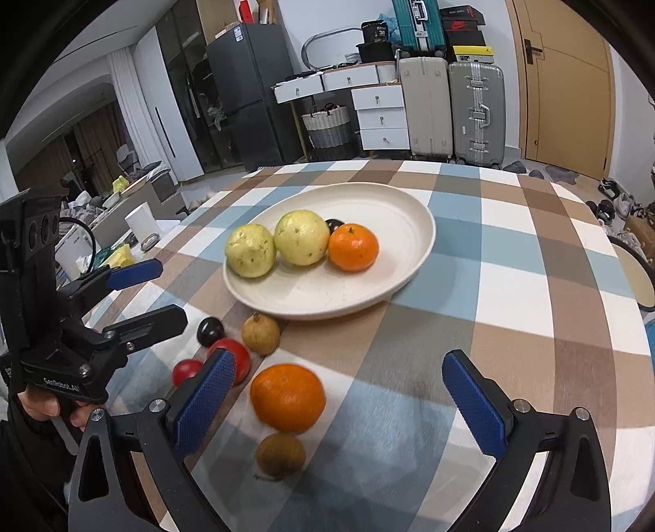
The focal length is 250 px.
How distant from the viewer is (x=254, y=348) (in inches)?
6.57

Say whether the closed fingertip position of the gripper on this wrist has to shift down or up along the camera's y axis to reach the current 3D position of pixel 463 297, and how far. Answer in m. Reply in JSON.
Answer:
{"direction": "up", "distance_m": 0.025}

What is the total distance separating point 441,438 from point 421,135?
75.67 inches

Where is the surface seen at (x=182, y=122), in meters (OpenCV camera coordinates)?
(-1.959, -2.000, 2.198)

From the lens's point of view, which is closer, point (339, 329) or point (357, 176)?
point (339, 329)

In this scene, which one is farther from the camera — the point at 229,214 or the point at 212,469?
the point at 229,214

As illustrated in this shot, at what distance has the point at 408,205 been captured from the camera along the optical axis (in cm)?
25.4

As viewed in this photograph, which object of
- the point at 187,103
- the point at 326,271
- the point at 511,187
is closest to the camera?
the point at 326,271

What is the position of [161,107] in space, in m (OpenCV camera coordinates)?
(-2.318, -2.292, 2.029)

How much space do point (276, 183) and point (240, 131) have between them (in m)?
2.15

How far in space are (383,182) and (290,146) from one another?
2.05 metres

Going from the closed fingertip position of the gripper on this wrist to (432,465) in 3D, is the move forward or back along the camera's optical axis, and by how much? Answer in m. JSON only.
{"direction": "back", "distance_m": 0.025}

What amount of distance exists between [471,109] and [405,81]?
500 millimetres

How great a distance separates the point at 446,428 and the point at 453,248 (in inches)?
6.49

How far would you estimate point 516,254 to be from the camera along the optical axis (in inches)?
7.89

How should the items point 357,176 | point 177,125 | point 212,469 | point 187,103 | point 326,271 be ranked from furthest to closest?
point 177,125 → point 187,103 → point 357,176 → point 326,271 → point 212,469

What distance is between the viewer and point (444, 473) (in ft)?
0.32

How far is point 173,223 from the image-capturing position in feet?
2.39

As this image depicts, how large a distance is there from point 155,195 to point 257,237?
1426 millimetres

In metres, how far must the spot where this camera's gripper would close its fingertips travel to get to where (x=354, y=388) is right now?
0.04

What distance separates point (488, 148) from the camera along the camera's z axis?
4.673 ft

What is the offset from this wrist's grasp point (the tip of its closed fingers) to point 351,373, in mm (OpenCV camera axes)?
(7, 23, 29)

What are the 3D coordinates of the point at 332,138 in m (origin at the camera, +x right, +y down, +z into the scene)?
(-0.058, -1.183, 1.821)

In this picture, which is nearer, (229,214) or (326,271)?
(326,271)

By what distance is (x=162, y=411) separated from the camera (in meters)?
0.06

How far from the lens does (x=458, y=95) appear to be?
4.019ft

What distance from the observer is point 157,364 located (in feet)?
0.62
